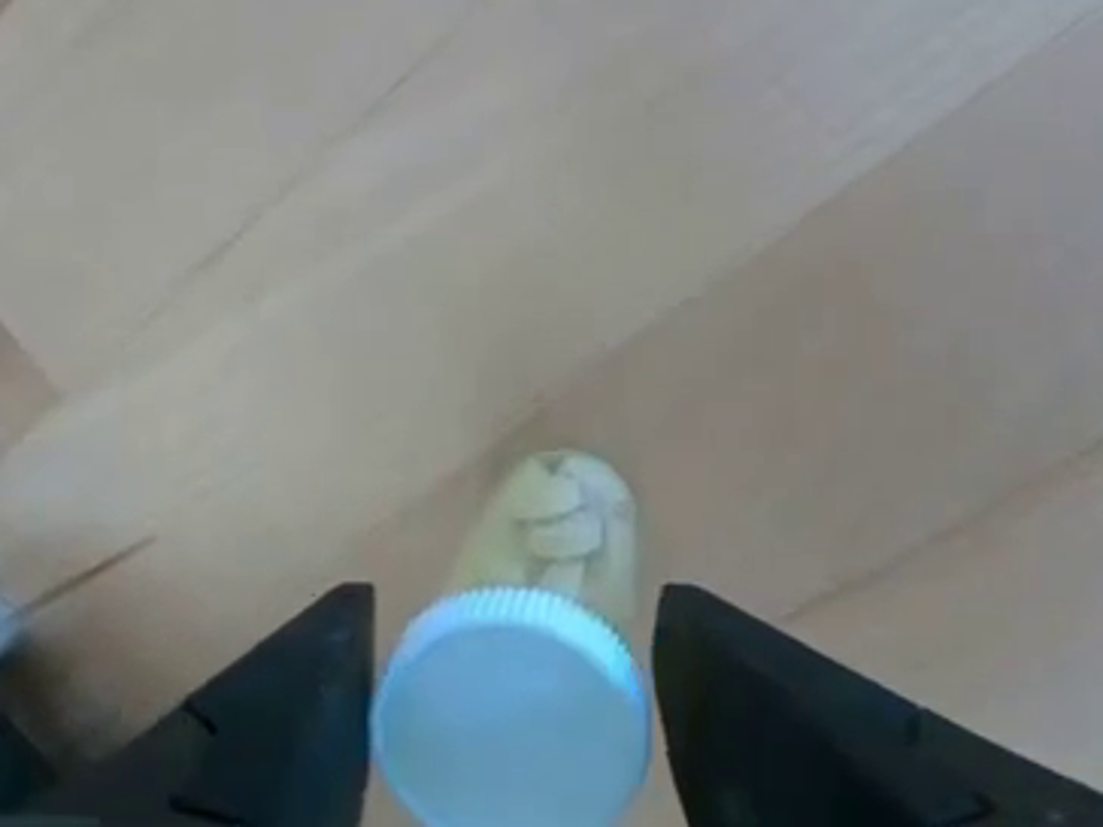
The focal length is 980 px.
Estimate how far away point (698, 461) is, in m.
0.13
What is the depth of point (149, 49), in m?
0.13
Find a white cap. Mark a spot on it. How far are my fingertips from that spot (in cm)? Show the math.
Where the fingertips would meet: at (510, 643), depth: about 11.0 cm
White cap: at (510, 707), depth: about 8.6 cm
Forward = object depth - fingertip depth = 8.6 - 11.0 = -2.4 cm
Right of the fingertips: about -0.2 cm
Down from the fingertips: about 0.2 cm
Distance = sqrt(forward^2 + right^2 + down^2) = sqrt((-2.4)^2 + (-0.2)^2 + 0.2^2) = 2.4 cm
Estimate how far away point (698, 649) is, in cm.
8.8
